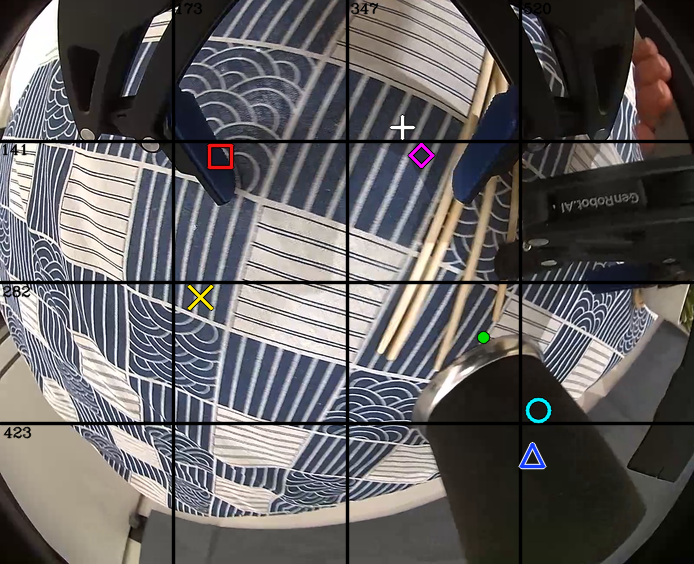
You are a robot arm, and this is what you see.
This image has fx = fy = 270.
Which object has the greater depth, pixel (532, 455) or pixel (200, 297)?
Pixel (200, 297)
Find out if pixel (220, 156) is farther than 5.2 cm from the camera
Yes
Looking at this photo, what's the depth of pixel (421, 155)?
11.1 cm
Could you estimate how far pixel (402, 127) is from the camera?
10.6 cm
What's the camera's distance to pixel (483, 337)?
15.2 cm
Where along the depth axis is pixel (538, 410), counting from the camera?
10.3 cm
